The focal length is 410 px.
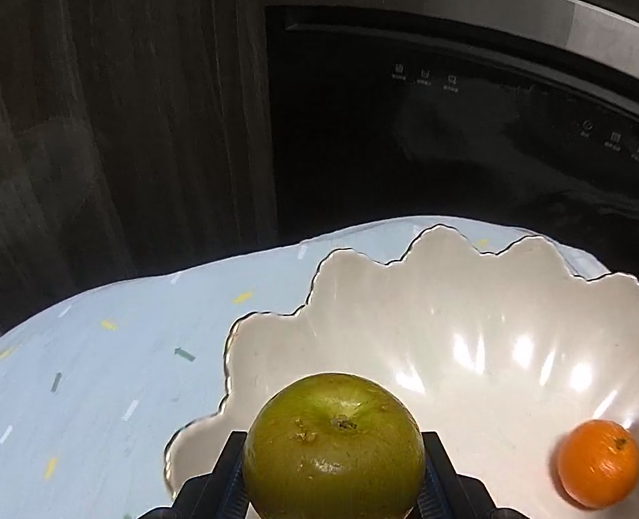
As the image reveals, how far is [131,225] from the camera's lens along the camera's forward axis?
44.0 centimetres

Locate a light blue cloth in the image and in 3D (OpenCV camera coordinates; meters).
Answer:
(70, 403), at (-0.158, 0.083, 0.211)

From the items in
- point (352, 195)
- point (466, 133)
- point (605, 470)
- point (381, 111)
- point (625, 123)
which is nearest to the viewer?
point (605, 470)

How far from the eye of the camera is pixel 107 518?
0.157 m

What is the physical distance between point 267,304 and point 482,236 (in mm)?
181

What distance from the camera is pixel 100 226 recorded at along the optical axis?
40.4 centimetres

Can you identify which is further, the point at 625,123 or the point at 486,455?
the point at 625,123

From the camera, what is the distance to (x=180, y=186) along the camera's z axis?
48.6 cm

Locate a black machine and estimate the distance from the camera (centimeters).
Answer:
(504, 136), 35.7 centimeters

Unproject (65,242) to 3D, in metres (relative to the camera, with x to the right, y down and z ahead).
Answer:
(-0.263, -0.030, 0.370)

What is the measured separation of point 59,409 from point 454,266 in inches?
9.98

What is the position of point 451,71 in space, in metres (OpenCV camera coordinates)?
(0.122, -0.186, 0.352)

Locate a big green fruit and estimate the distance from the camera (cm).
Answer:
[334, 463], 7.9 cm

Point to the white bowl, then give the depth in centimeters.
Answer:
[471,310], 21.7 centimeters

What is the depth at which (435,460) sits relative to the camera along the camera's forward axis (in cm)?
9.3

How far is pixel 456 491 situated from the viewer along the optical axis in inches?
3.11

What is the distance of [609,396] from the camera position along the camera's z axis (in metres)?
0.185

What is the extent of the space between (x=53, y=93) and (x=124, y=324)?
234mm

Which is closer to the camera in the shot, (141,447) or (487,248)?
(141,447)

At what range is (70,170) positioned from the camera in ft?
1.142

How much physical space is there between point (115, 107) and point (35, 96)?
0.093m
